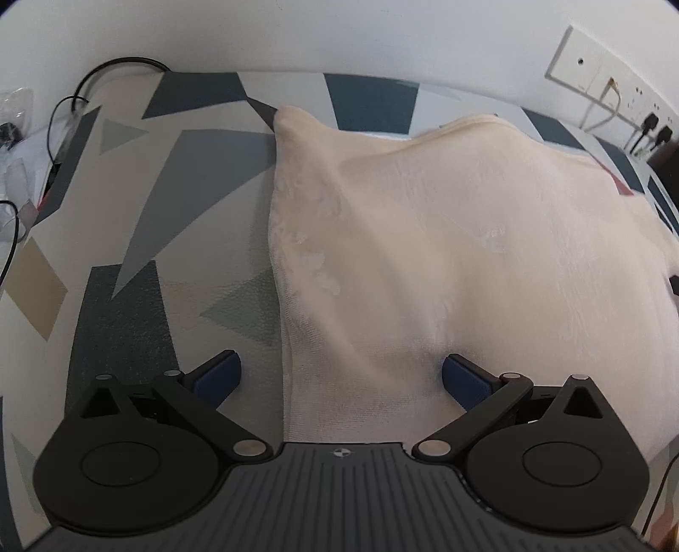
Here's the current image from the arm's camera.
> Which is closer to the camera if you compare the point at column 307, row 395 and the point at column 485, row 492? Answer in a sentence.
Comparing the point at column 307, row 395 and the point at column 485, row 492, the smaller distance from the camera belongs to the point at column 485, row 492.
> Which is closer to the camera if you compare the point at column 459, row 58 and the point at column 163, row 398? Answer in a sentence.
Comparing the point at column 459, row 58 and the point at column 163, row 398, the smaller distance from the camera belongs to the point at column 163, row 398.
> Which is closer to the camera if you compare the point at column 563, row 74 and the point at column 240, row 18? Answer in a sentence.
Comparing the point at column 563, row 74 and the point at column 240, row 18, the smaller distance from the camera belongs to the point at column 240, row 18.
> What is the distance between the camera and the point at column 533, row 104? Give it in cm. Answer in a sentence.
Measured from the camera, the point at column 533, row 104 is 33.6 cm away.
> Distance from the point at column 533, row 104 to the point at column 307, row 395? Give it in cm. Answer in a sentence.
distance from the point at column 307, row 395 to the point at column 533, row 104 is roughly 46.4 cm
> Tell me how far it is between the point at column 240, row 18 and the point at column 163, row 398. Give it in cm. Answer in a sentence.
The real-world distance between the point at column 240, row 18 and the point at column 163, row 398 is approximately 33.9 cm.
